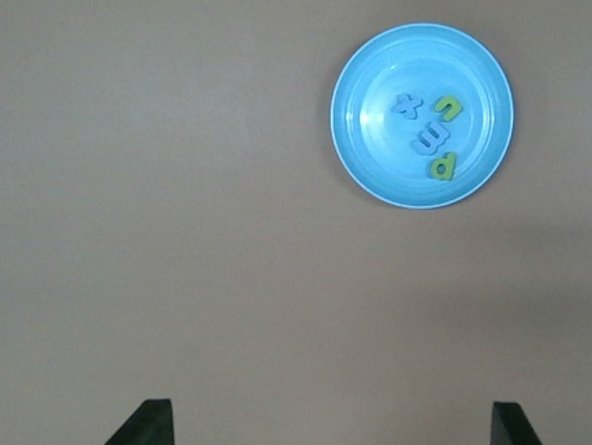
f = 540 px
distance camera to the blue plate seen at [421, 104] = 0.604 metres.
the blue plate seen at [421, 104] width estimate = 0.199 metres.
